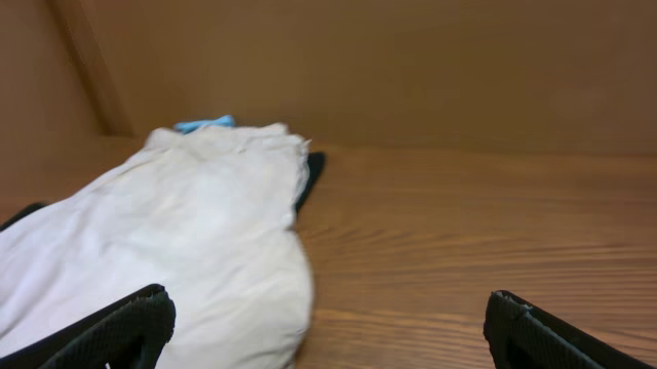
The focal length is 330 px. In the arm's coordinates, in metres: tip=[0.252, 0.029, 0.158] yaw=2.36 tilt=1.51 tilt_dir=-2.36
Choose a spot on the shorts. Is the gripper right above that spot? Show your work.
Shorts: at (176, 236)
Where the gripper would land: below the image
Gap right in the image ≈ -0.153 m
Gap up in the image ≈ 0.199 m
Image right, in the arm's axes = (cos(yaw), sin(yaw)) = (cos(2.36), sin(2.36)) = (-0.710, 0.704)
Image up, in the arm's axes = (-sin(yaw), cos(yaw)) = (-0.704, -0.710)
Move = gap right × image right + gap up × image up = -0.153 × (-0.710, 0.704) + 0.199 × (-0.704, -0.710) = (-0.031, -0.249) m
New position = tip + move = (0.252, 0.029) + (-0.031, -0.249) = (0.221, -0.220) m
Distance to move = √((-0.031)² + (-0.249)²) = 0.251 m
Lined up (within 0.02 m)? 0.251 ≥ 0.02, so no
